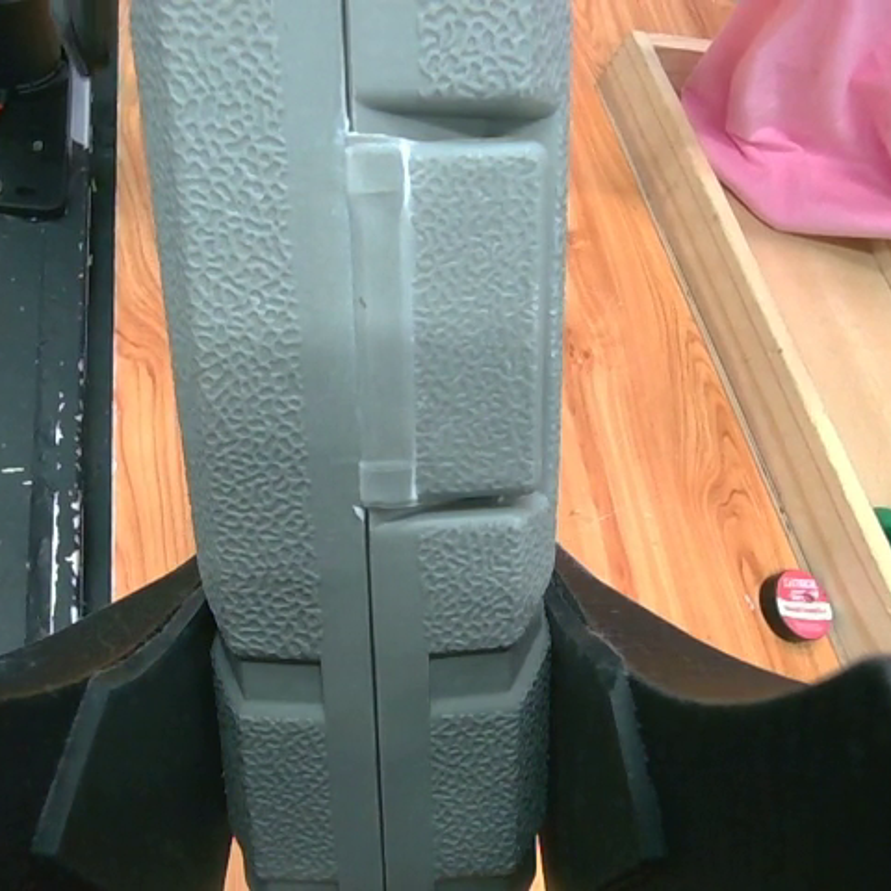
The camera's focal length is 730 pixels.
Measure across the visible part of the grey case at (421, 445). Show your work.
Actual size ≈ 4.4 cm
Edges: (184, 445), (557, 445)
Size in the image = 557 - 184 = 373 px
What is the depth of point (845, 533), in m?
0.423
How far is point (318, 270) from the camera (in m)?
0.076
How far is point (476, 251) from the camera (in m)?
0.078
